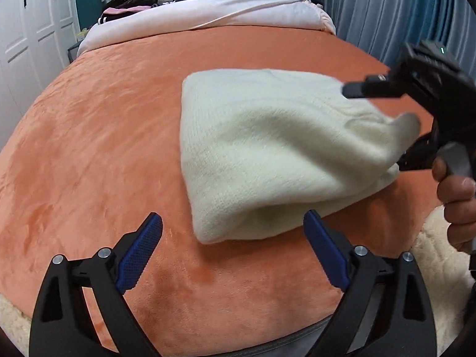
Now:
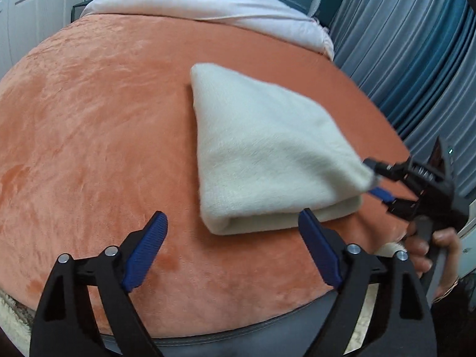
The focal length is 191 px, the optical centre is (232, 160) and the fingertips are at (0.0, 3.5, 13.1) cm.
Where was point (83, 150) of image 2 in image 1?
[101, 177]
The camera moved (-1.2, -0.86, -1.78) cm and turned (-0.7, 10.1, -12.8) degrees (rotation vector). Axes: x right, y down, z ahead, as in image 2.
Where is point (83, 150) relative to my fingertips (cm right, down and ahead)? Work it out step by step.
In image 1: (101, 177)
Lens distortion: too large to triangulate
Estimated depth ≈ 18.5 cm
Right of the camera ≈ -18.6 cm
Down from the camera ≈ -1.2 cm
From the fingertips = (right, down, depth) - fingertips = (-18.6, -1.2, 18.5) - (0.0, 3.5, 13.1) = (-18.6, -4.7, 5.4) cm
Between the fingers? no
